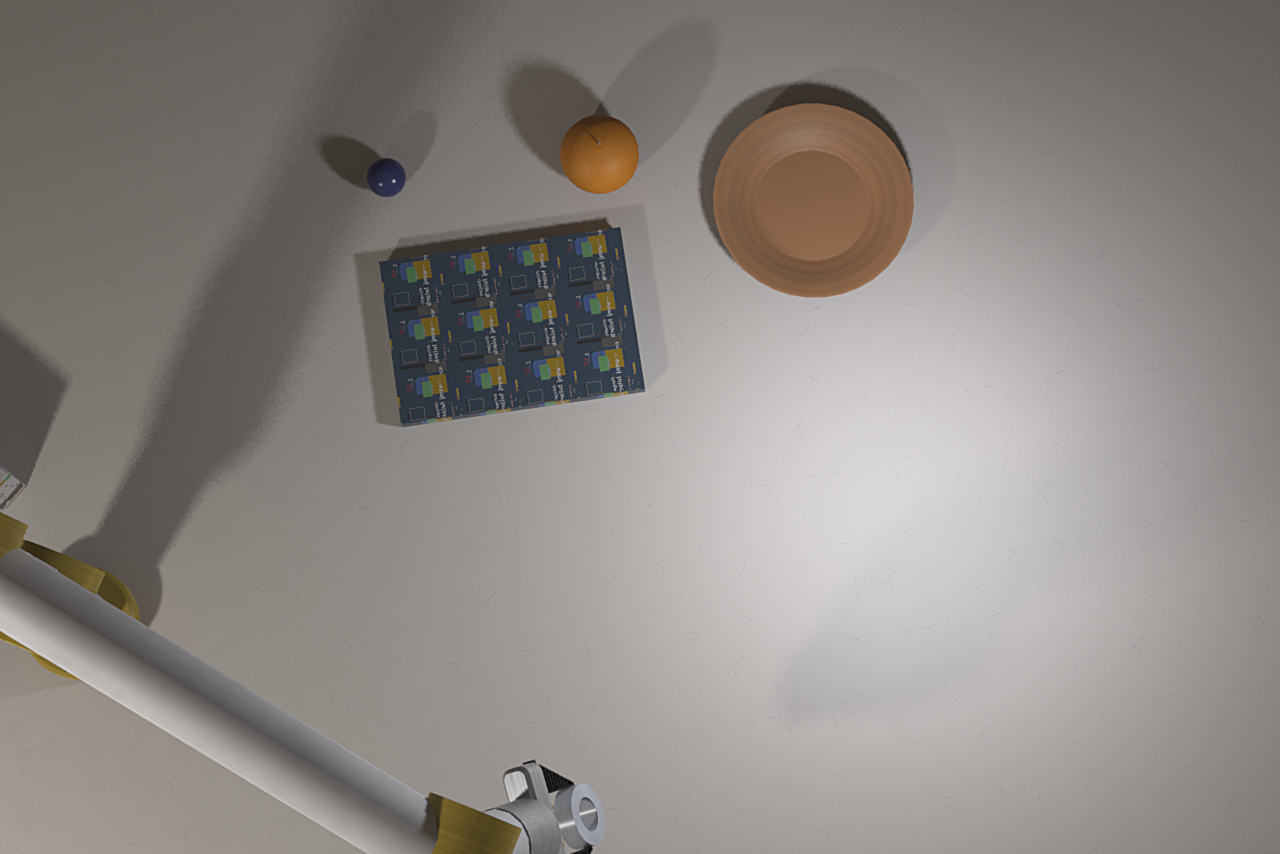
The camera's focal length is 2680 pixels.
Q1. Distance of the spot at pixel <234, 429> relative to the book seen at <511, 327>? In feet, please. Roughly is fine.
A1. 1 ft

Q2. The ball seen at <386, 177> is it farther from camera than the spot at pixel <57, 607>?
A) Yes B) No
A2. A) Yes

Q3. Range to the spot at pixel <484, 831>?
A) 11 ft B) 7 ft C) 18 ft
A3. B) 7 ft

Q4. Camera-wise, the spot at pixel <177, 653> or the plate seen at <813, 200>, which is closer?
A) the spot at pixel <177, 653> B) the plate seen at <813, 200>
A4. A) the spot at pixel <177, 653>

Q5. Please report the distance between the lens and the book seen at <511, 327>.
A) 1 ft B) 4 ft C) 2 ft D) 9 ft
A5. D) 9 ft

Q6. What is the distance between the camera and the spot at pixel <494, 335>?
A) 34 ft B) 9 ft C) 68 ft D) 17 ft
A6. B) 9 ft

